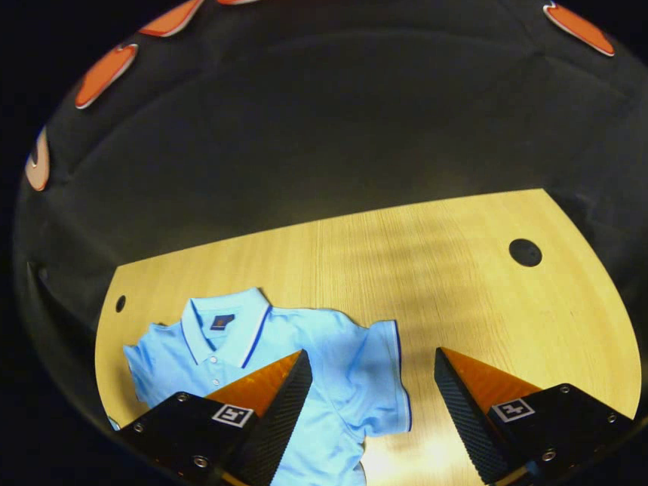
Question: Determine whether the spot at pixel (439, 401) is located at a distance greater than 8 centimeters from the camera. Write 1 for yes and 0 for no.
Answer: 1

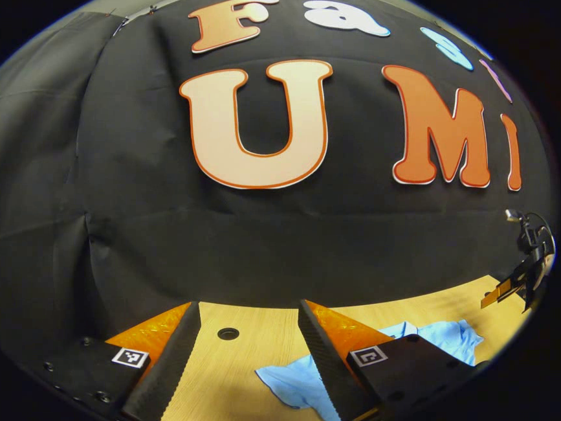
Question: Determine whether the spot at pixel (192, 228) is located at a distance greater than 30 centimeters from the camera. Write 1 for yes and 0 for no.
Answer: 1

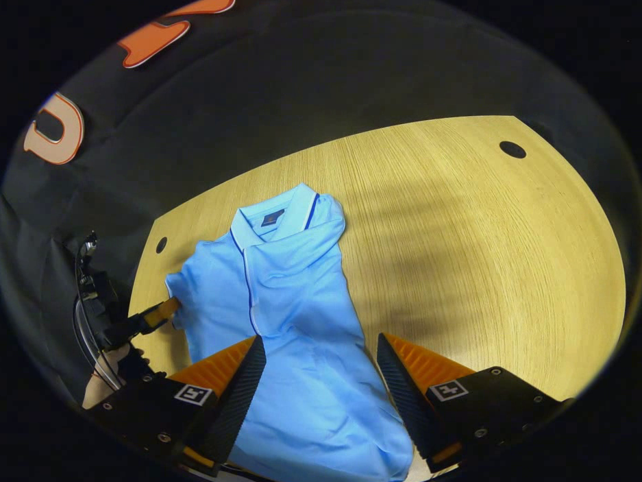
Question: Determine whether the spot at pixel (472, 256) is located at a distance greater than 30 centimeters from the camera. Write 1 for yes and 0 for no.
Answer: 0

